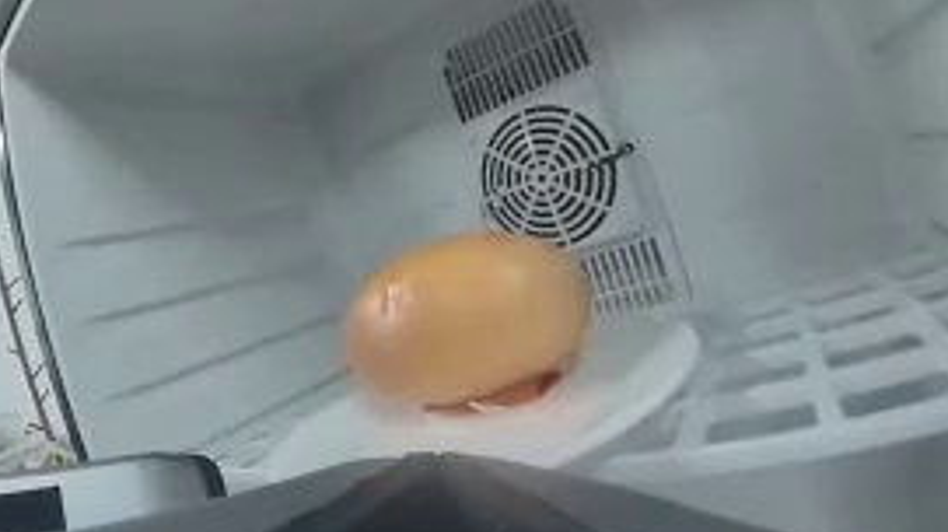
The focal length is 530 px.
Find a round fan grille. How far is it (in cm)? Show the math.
Position in the image: (547, 166)
Edge pixels: (482, 155), (615, 188)
Apparent span = √((615 − 482)² + (188 − 155)²) = 137 px
Physical span ≈ 8.0 cm
Distance from the camera = focal length × physical span ÷ apparent span = 530 × 8.0 ÷ 137 = 30.9 cm
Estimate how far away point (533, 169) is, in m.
0.30
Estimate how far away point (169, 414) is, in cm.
24.9
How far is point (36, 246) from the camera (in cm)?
22.3
